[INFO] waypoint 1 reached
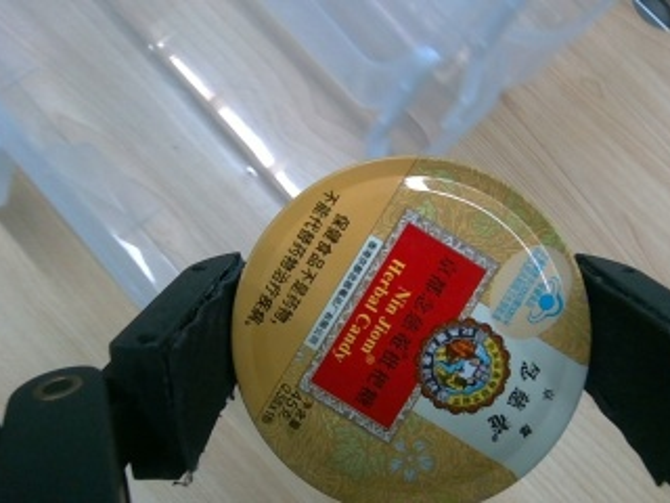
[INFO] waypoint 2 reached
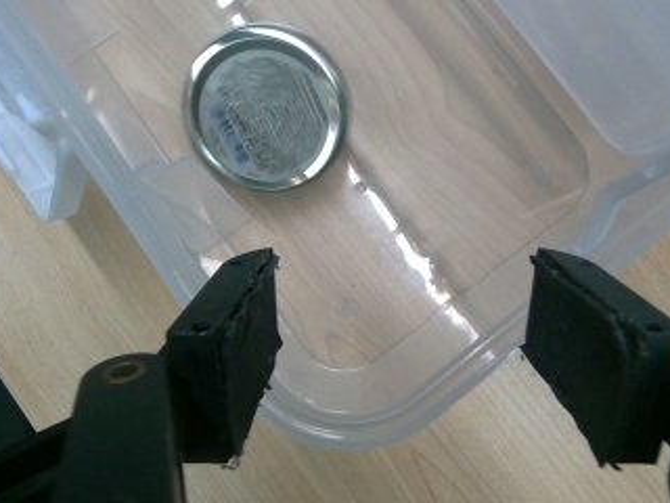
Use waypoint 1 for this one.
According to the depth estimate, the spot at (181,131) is 29.0 centimetres from the camera.
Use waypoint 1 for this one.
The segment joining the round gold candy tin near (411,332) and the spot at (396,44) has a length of 28.0 centimetres.
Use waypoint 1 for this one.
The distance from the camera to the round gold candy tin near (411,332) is 8.0 centimetres.
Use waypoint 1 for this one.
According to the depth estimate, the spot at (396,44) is 31.0 centimetres from the camera.
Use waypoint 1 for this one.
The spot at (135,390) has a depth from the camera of 6.7 centimetres.
